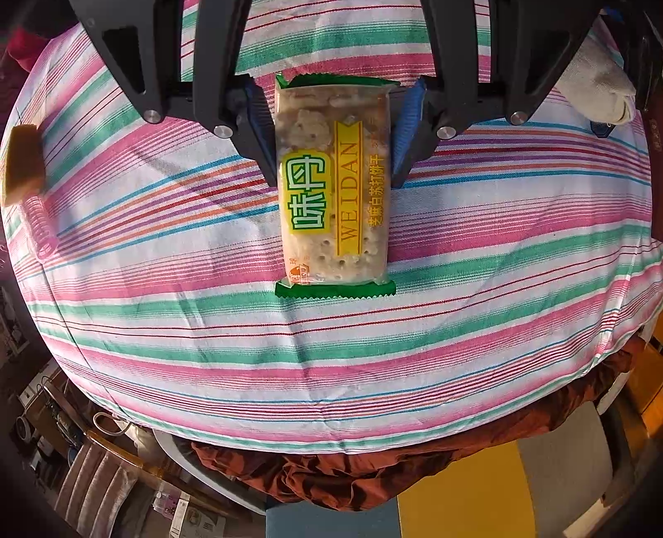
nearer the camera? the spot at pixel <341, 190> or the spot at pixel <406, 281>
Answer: the spot at pixel <341, 190>
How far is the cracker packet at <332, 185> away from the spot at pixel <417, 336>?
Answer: approximately 12.5cm
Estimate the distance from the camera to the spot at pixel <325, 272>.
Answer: approximately 12.1cm
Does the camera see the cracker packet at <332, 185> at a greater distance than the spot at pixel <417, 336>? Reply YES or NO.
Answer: NO
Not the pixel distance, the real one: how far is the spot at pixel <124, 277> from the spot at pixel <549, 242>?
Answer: approximately 33.8cm
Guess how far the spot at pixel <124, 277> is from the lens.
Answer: approximately 15.6cm
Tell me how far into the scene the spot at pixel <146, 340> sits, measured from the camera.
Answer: approximately 17.8cm
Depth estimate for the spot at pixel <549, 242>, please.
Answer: approximately 14.3cm
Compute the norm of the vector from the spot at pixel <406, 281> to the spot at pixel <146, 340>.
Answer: approximately 23.4cm
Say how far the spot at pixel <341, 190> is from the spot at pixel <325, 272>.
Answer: approximately 4.0cm
